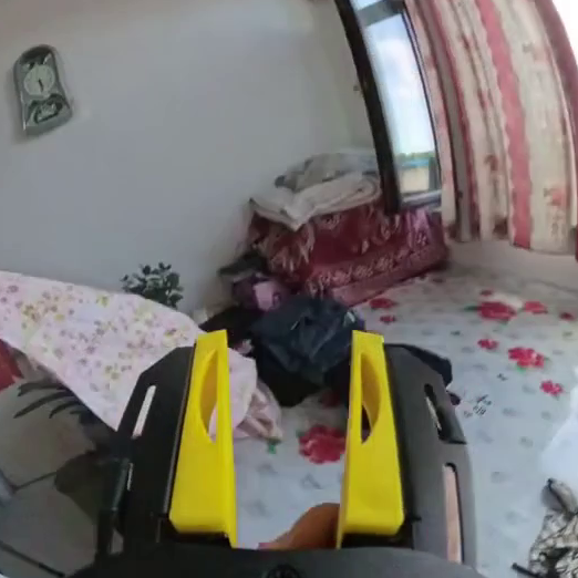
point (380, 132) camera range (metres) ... 1.4
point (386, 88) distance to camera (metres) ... 1.4
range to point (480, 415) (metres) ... 0.7
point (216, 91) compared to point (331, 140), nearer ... point (216, 91)
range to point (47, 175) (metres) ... 1.3
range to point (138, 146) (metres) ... 1.5
